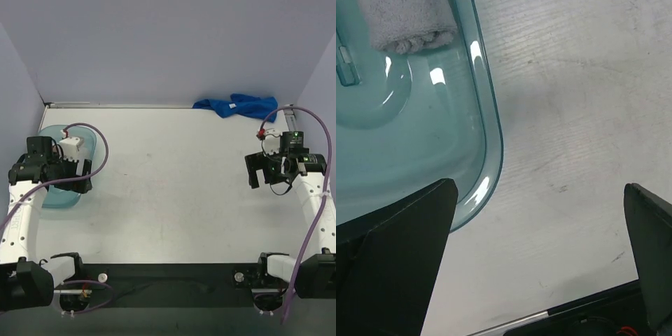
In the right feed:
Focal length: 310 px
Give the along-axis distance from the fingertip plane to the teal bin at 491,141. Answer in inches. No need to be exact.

3 inches.

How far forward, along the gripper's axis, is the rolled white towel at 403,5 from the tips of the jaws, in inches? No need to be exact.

5 inches.

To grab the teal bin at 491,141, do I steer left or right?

Left.

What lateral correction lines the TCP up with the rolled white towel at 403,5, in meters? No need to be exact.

Left 0.10 meters.

